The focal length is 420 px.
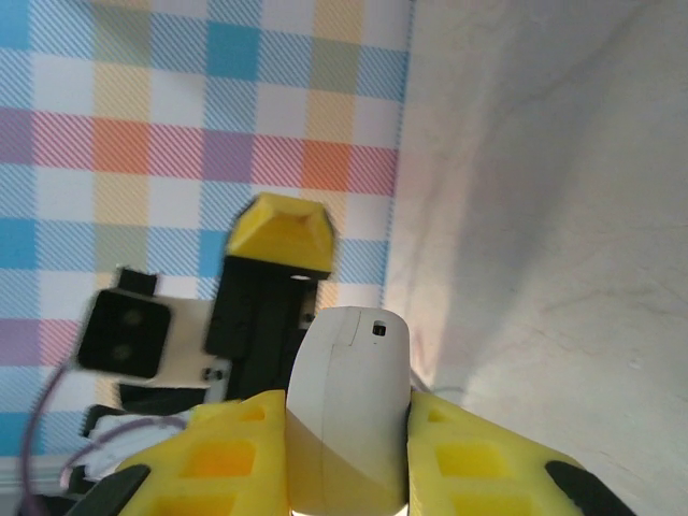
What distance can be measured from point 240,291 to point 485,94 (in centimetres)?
37.2

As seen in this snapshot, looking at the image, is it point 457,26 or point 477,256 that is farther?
point 457,26

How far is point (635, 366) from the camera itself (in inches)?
10.56

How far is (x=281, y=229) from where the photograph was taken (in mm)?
196

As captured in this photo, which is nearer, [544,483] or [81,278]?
[544,483]

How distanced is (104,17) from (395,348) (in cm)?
80.1

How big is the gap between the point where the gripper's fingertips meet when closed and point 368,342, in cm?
1.7

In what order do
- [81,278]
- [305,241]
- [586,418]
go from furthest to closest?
1. [81,278]
2. [586,418]
3. [305,241]

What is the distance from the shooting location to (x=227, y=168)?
0.743 meters

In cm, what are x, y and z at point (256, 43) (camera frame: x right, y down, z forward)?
(-14.1, -36.9, 71.6)

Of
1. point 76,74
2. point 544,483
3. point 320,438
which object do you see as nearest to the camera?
point 544,483

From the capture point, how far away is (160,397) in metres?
0.288

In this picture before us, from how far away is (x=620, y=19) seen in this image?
29.3 centimetres

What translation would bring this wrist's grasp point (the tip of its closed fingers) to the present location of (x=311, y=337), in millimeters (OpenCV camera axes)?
(-8, -17, 5)

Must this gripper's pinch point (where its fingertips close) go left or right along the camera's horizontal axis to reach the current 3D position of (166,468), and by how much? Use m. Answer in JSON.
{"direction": "left", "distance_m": 0.029}

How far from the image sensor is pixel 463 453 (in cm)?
6.9

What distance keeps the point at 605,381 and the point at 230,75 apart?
692 millimetres

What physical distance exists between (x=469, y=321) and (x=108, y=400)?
0.676 m

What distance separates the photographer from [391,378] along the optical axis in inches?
3.45

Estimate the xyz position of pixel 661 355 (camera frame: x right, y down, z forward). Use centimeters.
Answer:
(19.4, 5.8, 25.2)

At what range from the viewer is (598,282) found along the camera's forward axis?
30.1 centimetres

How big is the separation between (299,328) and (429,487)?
0.188 meters

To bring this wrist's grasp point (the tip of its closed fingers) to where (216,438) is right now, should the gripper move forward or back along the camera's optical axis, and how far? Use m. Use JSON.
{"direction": "back", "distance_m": 0.022}

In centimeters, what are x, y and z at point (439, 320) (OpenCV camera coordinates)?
(13.1, 8.0, 55.1)

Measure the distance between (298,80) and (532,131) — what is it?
1.571 feet

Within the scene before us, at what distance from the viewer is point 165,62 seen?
2.281ft
